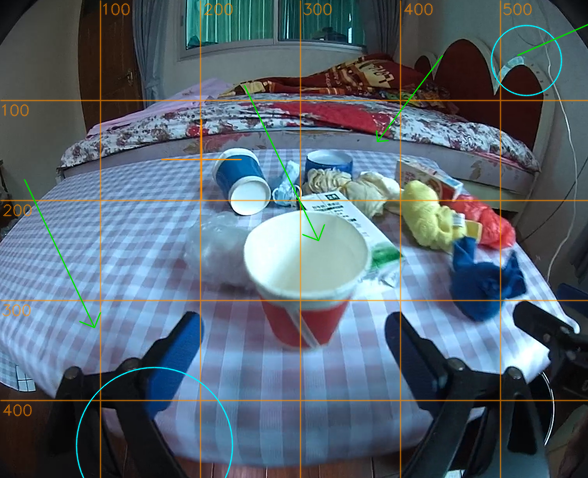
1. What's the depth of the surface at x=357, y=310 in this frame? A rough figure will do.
~19 centimetres
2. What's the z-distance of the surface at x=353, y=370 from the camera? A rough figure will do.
~14 centimetres
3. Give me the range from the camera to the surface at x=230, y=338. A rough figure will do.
~17 centimetres
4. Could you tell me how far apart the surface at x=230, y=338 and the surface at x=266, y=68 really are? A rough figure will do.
~203 centimetres
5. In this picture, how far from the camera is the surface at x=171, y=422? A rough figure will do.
~11 centimetres
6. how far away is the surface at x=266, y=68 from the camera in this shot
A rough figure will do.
~156 centimetres
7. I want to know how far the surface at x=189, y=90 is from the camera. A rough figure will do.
~135 centimetres
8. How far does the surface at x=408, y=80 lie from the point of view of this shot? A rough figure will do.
~106 centimetres
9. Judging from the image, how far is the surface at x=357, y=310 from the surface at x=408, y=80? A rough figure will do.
~147 centimetres
